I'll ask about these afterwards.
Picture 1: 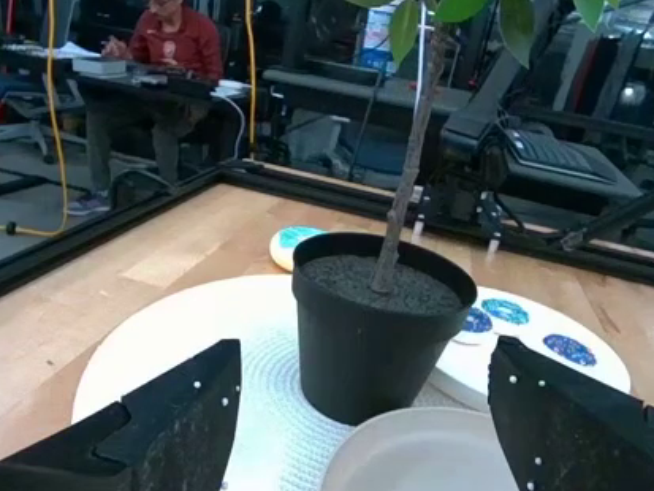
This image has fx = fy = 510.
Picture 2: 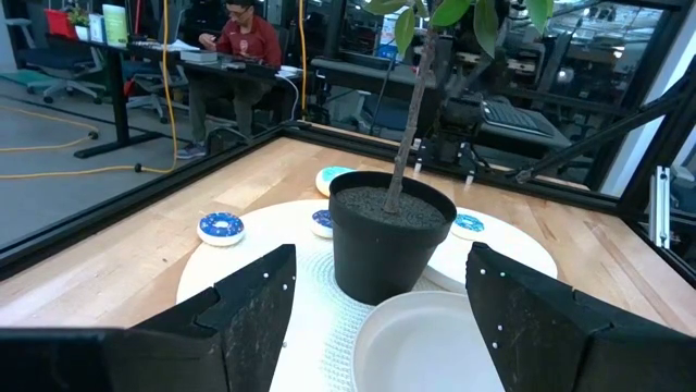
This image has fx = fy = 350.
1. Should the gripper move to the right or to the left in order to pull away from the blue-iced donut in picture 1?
left
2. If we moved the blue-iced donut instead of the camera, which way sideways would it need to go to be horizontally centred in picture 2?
right
